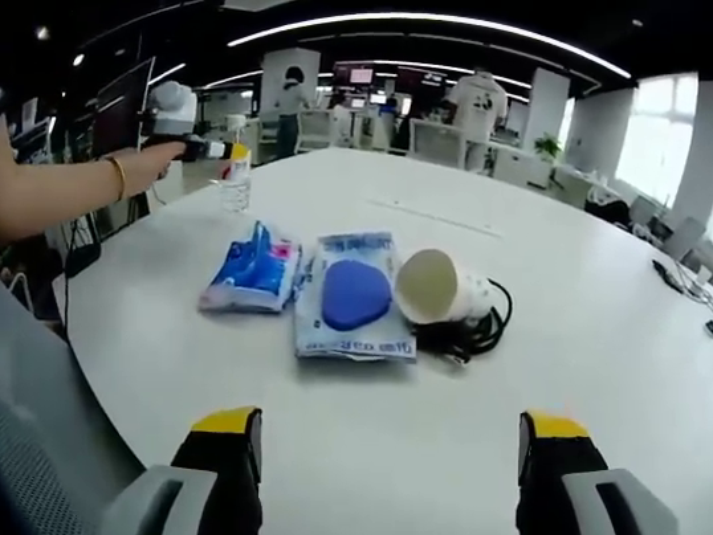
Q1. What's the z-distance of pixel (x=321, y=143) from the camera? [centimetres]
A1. About 281.3 centimetres.

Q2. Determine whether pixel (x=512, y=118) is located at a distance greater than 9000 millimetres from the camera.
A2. Nope.

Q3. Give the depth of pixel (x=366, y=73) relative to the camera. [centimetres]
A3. About 295.6 centimetres.

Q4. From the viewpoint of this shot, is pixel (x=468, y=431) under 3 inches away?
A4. Nope.

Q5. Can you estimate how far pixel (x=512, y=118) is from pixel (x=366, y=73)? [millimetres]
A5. About 3504 millimetres.

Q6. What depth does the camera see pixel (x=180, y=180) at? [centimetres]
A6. About 174.8 centimetres.

